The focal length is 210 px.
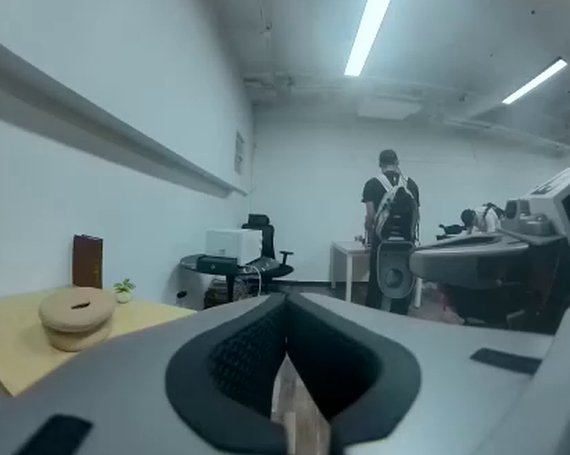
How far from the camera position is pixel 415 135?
3196 mm

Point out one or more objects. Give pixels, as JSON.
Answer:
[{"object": "box", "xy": [76, 315]}]

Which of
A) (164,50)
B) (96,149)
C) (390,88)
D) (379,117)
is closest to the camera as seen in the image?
(96,149)

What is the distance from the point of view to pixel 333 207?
130.69 inches

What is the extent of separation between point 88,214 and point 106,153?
0.32m

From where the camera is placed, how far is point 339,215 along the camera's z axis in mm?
3319

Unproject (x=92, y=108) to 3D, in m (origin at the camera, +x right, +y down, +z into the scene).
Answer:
(-0.790, -0.454, 0.575)

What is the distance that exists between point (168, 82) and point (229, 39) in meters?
1.49

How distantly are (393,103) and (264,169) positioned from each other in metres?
2.34

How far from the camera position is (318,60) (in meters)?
2.17

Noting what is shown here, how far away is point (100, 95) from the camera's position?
558 millimetres

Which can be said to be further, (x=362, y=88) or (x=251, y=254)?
(x=362, y=88)

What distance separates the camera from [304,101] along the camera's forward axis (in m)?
3.22

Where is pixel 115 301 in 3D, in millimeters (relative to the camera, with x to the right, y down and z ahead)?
(-629, 301, 654)

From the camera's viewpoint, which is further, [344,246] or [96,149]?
[344,246]

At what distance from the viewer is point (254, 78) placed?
253.6 centimetres

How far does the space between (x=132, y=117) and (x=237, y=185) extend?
1908 mm

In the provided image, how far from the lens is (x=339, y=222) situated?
3.32 meters
